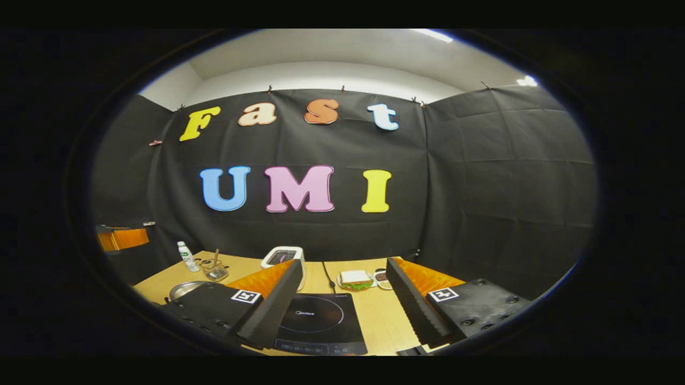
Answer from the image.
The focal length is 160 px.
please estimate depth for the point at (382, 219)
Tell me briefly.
Depth: 957mm.
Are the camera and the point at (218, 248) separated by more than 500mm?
Yep
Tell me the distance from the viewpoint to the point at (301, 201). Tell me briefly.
885mm, roughly.
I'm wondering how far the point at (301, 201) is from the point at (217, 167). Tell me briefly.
Approximately 609mm.
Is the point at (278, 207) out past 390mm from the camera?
Yep
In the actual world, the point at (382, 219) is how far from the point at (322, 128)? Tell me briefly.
Approximately 721mm.
